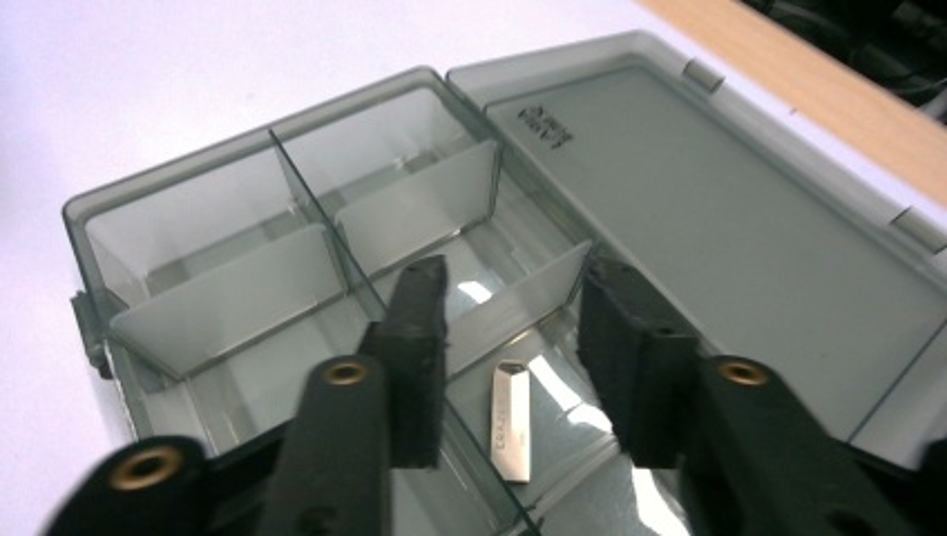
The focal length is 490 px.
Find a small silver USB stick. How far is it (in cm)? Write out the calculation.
Pixel: (512, 420)
Edge pixels: (492, 422), (528, 422)
Span in the image = 528 - 492 = 36 px
Real span ≈ 1.1 cm
Depth = focal length * real span / span in the image = 490 * 1.1 / 36 = 15.0 cm
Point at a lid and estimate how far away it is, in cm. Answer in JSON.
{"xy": [724, 211], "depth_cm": 20.3}
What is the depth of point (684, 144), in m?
0.223
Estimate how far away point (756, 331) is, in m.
0.172
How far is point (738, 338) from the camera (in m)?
0.170
